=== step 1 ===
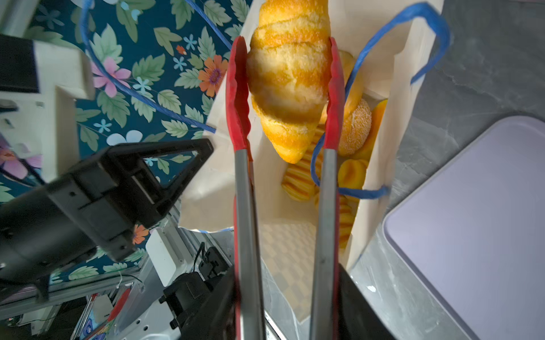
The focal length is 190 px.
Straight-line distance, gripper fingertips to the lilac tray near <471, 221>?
About 0.349 meters.
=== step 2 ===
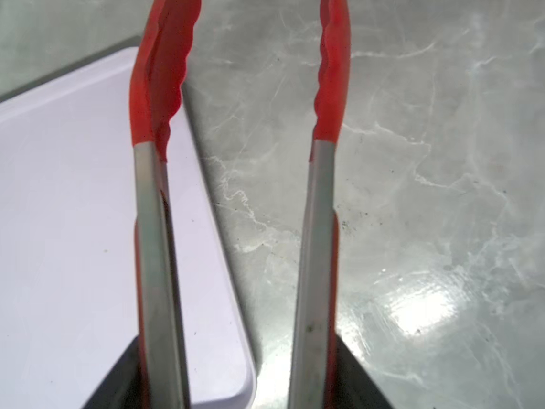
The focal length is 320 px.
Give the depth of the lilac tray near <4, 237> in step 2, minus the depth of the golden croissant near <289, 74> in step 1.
0.169 meters.
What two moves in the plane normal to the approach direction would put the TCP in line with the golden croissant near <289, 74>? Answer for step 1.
0.004 meters to the right and 0.081 meters up.
